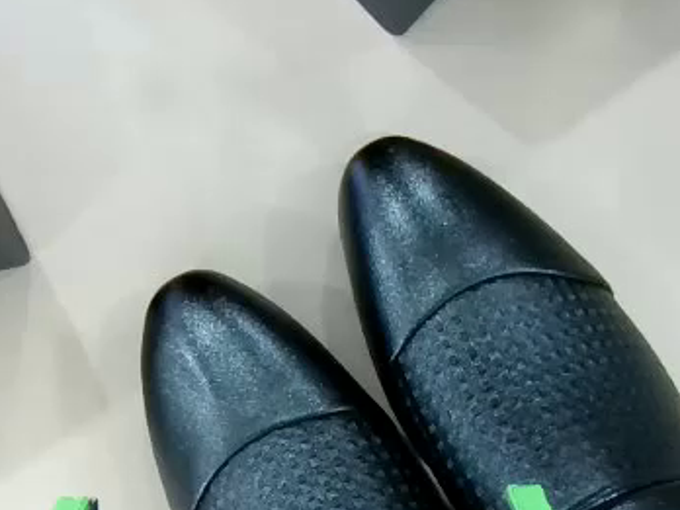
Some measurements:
[request] Does the surface at (370,354) or the surface at (460,22) sit farther from the camera?
[reply] the surface at (460,22)
